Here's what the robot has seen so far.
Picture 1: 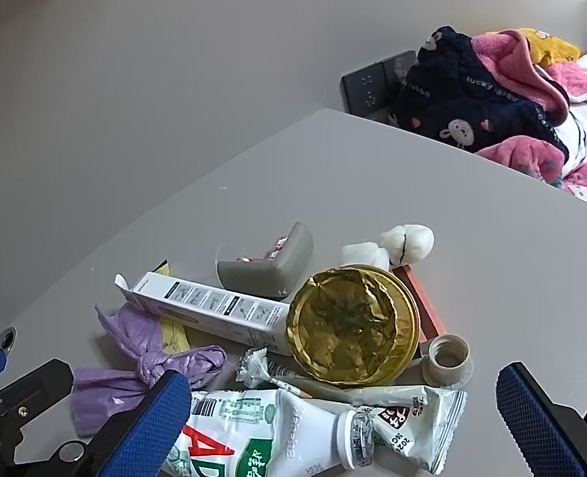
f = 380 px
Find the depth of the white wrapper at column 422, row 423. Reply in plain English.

The camera sees the white wrapper at column 422, row 423 at a depth of 17.7 centimetres.

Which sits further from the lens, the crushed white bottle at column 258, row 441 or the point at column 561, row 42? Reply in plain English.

Comparing the crushed white bottle at column 258, row 441 and the point at column 561, row 42, the more distant object is the point at column 561, row 42.

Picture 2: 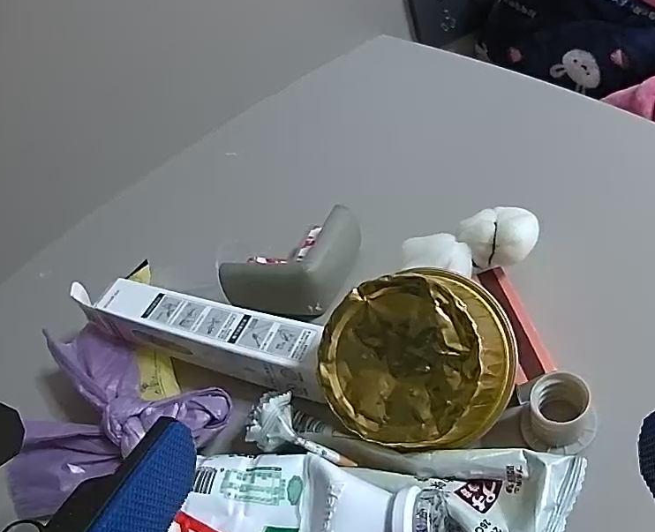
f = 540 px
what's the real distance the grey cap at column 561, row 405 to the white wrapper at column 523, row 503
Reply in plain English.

Measured in 3D, the distance from the grey cap at column 561, row 405 to the white wrapper at column 523, row 503 is 4.5 centimetres.

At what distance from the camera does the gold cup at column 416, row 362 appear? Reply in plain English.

The range from the camera to the gold cup at column 416, row 362 is 20.1 centimetres.

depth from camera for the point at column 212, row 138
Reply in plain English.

Relative to the camera, the point at column 212, row 138 sits at a depth of 48.1 centimetres.

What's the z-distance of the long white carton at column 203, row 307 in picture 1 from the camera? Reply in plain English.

The distance from the camera to the long white carton at column 203, row 307 in picture 1 is 26.4 centimetres.

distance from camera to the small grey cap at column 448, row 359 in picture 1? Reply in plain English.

Along the camera's viewing axis, the small grey cap at column 448, row 359 in picture 1 is 20.2 centimetres out.

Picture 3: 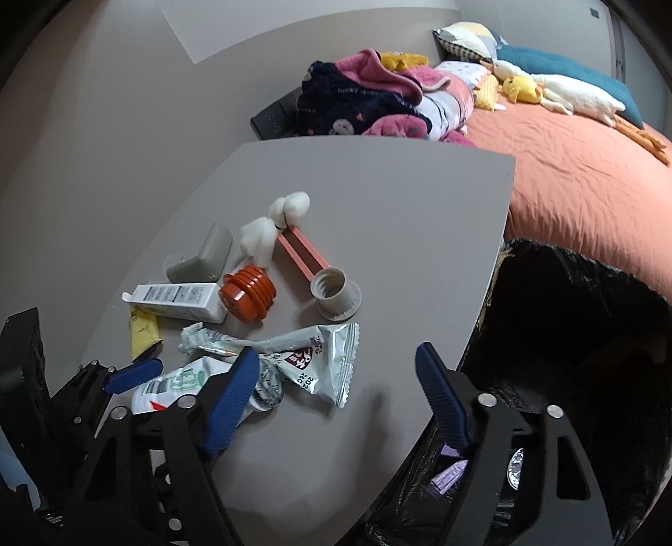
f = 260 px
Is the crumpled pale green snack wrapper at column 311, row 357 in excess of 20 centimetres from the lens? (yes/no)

No

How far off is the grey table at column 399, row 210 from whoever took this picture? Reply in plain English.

Measured from the camera, the grey table at column 399, row 210 is 21.2 centimetres away.

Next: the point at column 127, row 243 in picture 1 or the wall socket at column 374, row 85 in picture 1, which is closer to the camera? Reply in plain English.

Comparing how far the point at column 127, row 243 in picture 1 and the wall socket at column 374, row 85 in picture 1 are from the camera, the nearer is the point at column 127, row 243 in picture 1.

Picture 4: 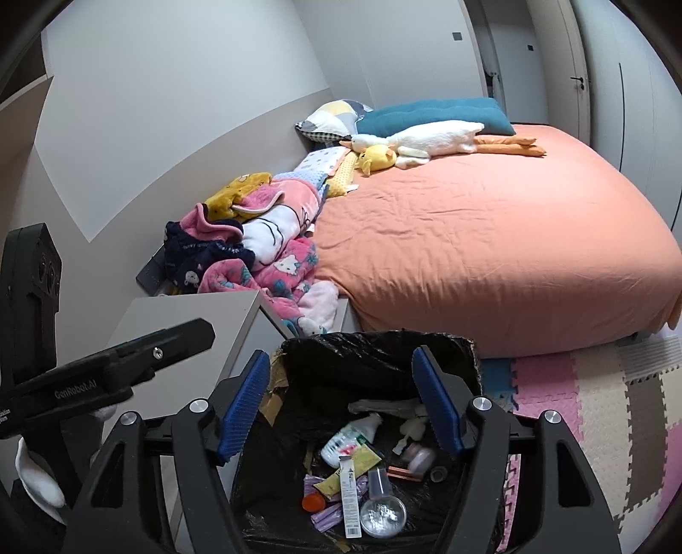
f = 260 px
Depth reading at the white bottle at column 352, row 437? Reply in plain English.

Measured from the camera, the white bottle at column 352, row 437 is 44.2 centimetres away.

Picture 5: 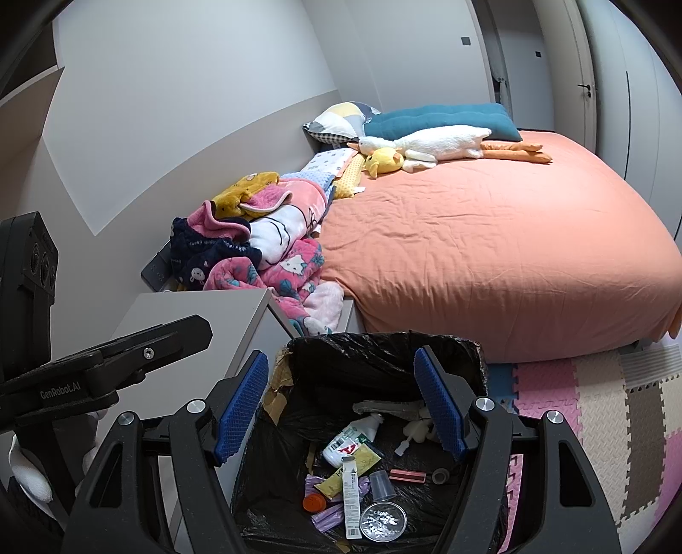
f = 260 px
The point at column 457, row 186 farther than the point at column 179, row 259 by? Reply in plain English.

The depth offset of the point at column 457, row 186 relative to the point at column 179, row 259 is 37.0 centimetres.

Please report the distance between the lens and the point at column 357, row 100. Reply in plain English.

The z-distance from the camera to the point at column 357, row 100 is 215.9 centimetres.

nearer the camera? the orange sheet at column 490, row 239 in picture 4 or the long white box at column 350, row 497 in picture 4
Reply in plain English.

Of the orange sheet at column 490, row 239 in picture 4 and the long white box at column 350, row 497 in picture 4, the lower depth value goes to the long white box.

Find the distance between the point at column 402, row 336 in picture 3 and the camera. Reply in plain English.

The distance between the lens and the point at column 402, row 336 in picture 3 is 15.6 centimetres.

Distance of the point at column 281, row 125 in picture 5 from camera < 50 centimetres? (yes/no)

No

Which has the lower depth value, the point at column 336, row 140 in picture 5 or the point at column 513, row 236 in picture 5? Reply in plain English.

Checking the point at column 336, row 140 in picture 5 against the point at column 513, row 236 in picture 5, the one with less depth is the point at column 513, row 236 in picture 5.

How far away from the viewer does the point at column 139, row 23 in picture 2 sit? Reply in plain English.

The estimated depth of the point at column 139, row 23 in picture 2 from the camera is 40.4 centimetres.

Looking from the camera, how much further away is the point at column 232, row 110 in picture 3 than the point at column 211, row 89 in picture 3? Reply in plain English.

The extra depth of the point at column 232, row 110 in picture 3 over the point at column 211, row 89 in picture 3 is 5.8 centimetres.

